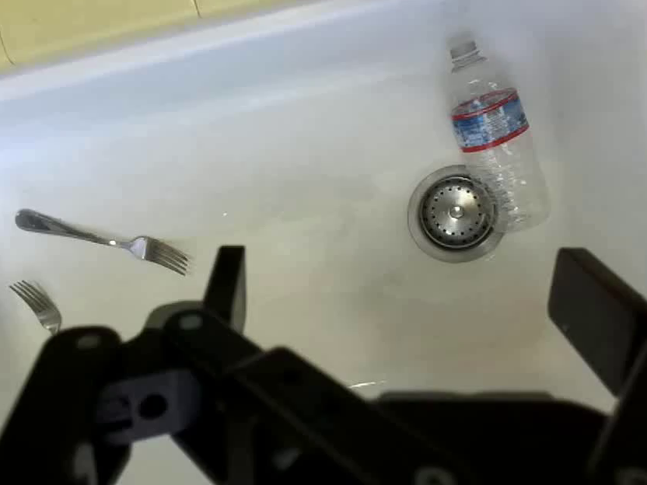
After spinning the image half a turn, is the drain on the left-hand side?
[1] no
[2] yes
2
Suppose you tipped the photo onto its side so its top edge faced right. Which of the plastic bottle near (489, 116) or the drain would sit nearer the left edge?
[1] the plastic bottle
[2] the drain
2
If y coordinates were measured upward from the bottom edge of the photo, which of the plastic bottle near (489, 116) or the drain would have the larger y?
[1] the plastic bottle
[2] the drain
1
